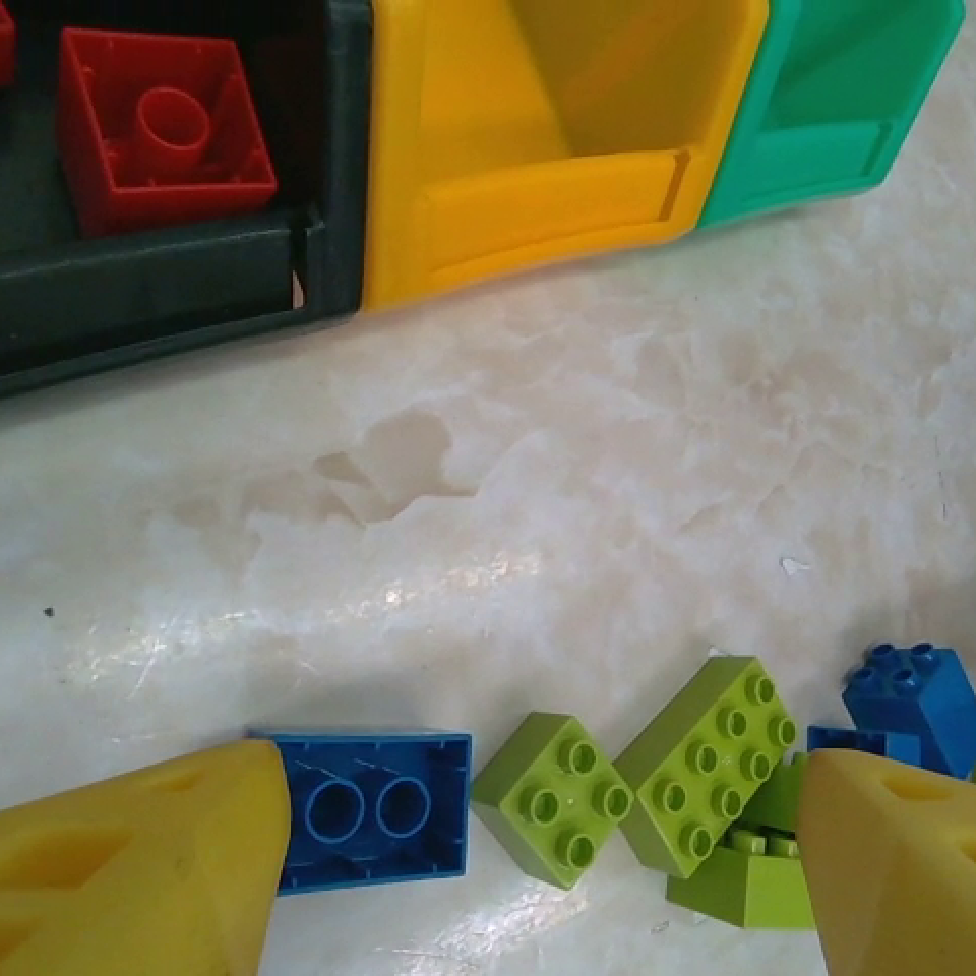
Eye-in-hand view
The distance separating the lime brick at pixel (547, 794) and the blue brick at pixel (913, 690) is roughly 15.4 centimeters.
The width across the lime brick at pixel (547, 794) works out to 3.6 centimeters.
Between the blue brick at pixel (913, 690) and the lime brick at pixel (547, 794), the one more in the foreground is the lime brick.
